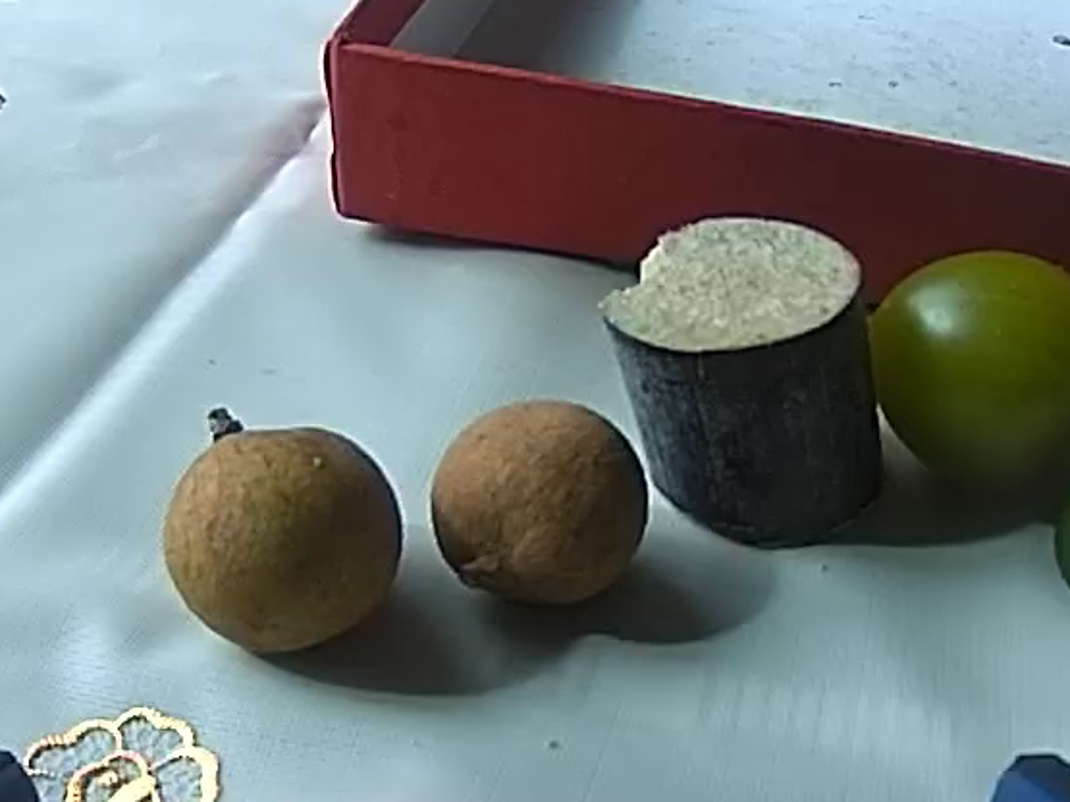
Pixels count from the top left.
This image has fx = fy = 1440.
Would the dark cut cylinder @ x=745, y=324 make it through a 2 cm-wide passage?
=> No
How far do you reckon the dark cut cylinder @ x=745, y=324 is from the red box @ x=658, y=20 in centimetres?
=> 16.6
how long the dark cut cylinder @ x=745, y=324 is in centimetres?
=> 4.6
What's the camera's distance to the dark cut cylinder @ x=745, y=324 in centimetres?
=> 18.1
